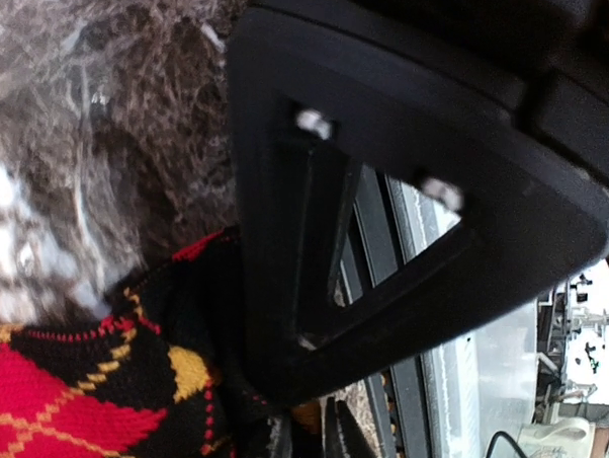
Query: How do point (x=239, y=185) and point (x=211, y=18) compare, which is closer to the camera?
Result: It looks like point (x=239, y=185) is nearer.
Query: Range to point (x=252, y=411)?
Result: 0.079 meters, roughly.
Query: Depth estimate for point (x=293, y=320), please.
Result: I'd say 0.074 meters.
Query: Camera distance of point (x=289, y=397)?
Result: Depth: 0.077 meters.
Query: Looking at this photo, what's the depth of point (x=144, y=176)?
Result: Looks like 0.077 meters.
Query: Depth estimate for point (x=286, y=153), please.
Result: About 0.059 meters from the camera.
Query: I need the actual distance from point (x=211, y=18) to point (x=293, y=320), not the on-screen one.
Result: 0.092 meters or so.
